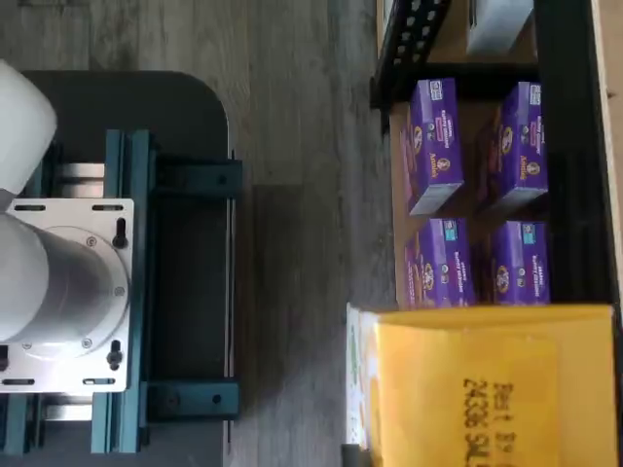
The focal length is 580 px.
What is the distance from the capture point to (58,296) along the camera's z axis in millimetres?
454

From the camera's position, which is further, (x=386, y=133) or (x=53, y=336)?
(x=386, y=133)

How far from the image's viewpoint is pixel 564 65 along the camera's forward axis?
31.6cm

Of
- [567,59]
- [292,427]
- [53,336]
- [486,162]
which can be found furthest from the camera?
[292,427]

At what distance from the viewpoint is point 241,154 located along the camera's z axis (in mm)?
1031

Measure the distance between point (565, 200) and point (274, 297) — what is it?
712mm

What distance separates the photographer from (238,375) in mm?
964

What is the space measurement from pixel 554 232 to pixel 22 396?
1.655 ft

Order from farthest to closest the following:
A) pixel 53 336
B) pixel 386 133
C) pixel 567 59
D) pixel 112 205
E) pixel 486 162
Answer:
pixel 386 133 → pixel 486 162 → pixel 112 205 → pixel 53 336 → pixel 567 59

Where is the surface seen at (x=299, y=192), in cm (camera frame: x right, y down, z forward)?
(-3.6, -9.1, 102.1)

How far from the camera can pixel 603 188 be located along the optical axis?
0.280 m

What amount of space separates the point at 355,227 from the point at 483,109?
28.9 cm

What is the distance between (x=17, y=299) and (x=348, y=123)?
74.2 cm

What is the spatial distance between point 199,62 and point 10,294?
2.509ft

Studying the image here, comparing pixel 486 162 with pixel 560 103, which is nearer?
pixel 560 103

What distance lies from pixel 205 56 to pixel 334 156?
0.295m

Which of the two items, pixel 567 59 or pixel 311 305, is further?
pixel 311 305

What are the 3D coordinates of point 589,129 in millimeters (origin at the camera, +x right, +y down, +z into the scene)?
(133, -56, 292)

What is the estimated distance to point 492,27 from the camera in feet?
2.949

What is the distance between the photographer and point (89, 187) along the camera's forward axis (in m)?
0.659

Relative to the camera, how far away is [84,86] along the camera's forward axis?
690 millimetres

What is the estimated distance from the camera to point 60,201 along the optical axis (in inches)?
23.42

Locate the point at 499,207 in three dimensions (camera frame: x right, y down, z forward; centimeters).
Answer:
(26.3, -5.3, 85.9)
